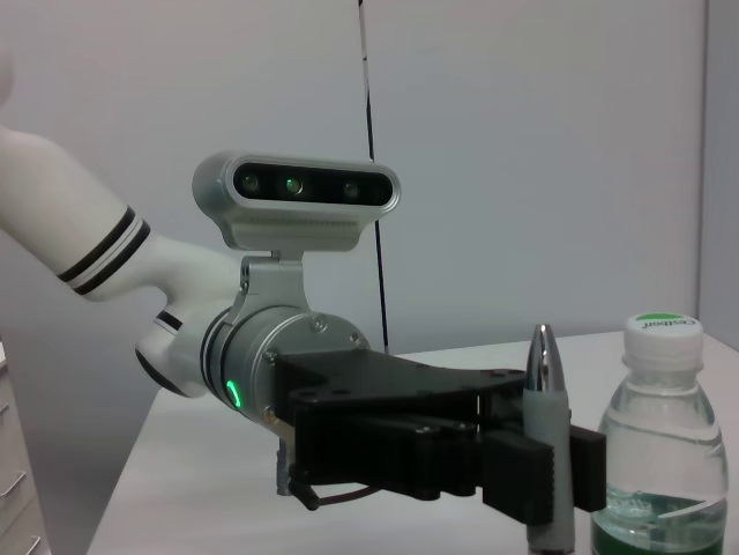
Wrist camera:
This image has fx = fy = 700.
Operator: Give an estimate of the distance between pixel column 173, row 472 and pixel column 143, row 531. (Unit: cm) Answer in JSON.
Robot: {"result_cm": 7.5}
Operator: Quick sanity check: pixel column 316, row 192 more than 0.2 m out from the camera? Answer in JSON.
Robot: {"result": true}
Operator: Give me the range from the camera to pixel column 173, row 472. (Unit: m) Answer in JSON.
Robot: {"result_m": 0.558}
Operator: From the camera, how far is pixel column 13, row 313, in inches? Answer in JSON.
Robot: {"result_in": 29.8}
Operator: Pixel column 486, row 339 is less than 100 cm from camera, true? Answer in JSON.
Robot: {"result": true}
